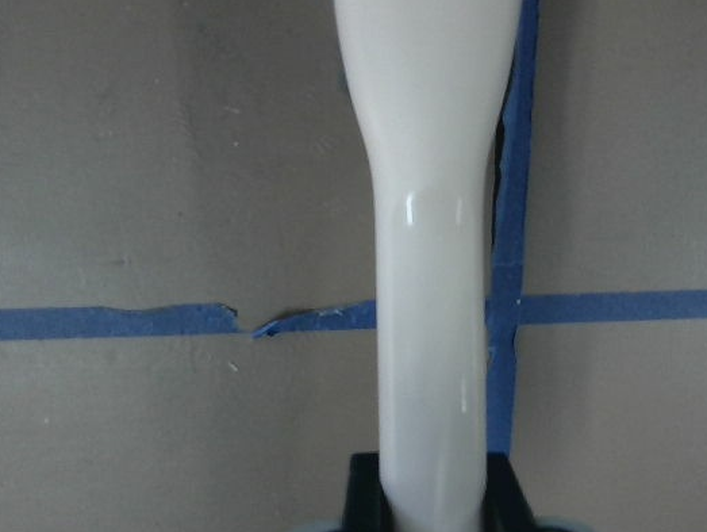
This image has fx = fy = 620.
estimated depth of the point at 314,395 (cm): 20.2
closest between the point at 357,10 and the point at 27,370: point at 357,10
true distance the point at 527,307 to the point at 506,194 (cm): 3.8
dist the point at 12,259 to the point at 27,370 (cm): 3.5
depth to the point at 506,194 (cm): 18.3
